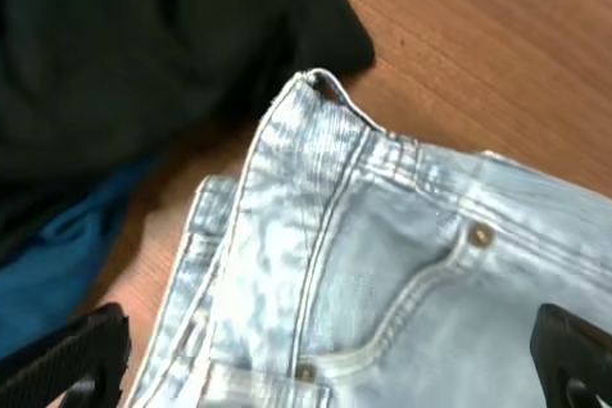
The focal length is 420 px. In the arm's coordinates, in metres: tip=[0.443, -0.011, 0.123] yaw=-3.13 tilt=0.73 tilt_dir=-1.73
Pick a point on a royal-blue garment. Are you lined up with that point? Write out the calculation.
Royal-blue garment: at (1, 309)
Where the gripper would land if lowered straight down: (302, 308)
Gap right in the picture ≈ -0.125 m
Gap up in the picture ≈ -0.002 m
Picture right, in the arm's axes = (cos(yaw), sin(yaw)) = (cos(-3.13), sin(-3.13)) = (-1.000, -0.012)
Picture up, in the arm's axes = (-sin(yaw), cos(yaw)) = (0.012, -1.000)
Move = gap right * picture right + gap up * picture up = -0.125 * (-1.000, -0.012) + (-0.002) * (0.012, -1.000) = (0.125, 0.004) m
New position = tip + move = (0.443, -0.011) + (0.125, 0.004) = (0.568, -0.007) m
Length of the move = sqrt(0.125^2 + 0.004^2) = 0.125 m
Lined up (within 0.02 m)? 0.125 >= 0.02, so no
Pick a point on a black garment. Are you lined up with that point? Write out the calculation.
Black garment: at (98, 42)
Where the gripper would land if lowered straight down: (302, 308)
Gap right in the picture ≈ -0.088 m
Gap up in the picture ≈ 0.104 m
Picture right, in the arm's axes = (cos(yaw), sin(yaw)) = (cos(-3.13), sin(-3.13)) = (-1.000, -0.012)
Picture up, in the arm's axes = (-sin(yaw), cos(yaw)) = (0.012, -1.000)
Move = gap right * picture right + gap up * picture up = -0.088 * (-1.000, -0.012) + 0.104 * (0.012, -1.000) = (0.089, -0.103) m
New position = tip + move = (0.443, -0.011) + (0.089, -0.103) = (0.532, -0.114) m
Length of the move = sqrt(0.089^2 + (-0.103)^2) = 0.136 m
Lined up (within 0.02 m)? 0.136 >= 0.02, so no
